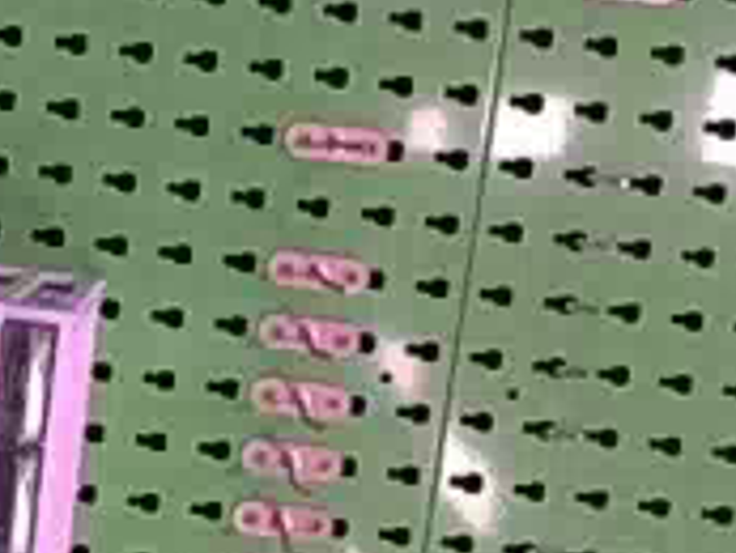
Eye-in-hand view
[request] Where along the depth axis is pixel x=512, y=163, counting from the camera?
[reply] 74 cm from the camera.
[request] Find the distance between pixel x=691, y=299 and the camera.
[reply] Around 76 cm.
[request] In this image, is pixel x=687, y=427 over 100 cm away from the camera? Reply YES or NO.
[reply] NO
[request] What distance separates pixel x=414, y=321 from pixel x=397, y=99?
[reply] The distance is about 17 cm.
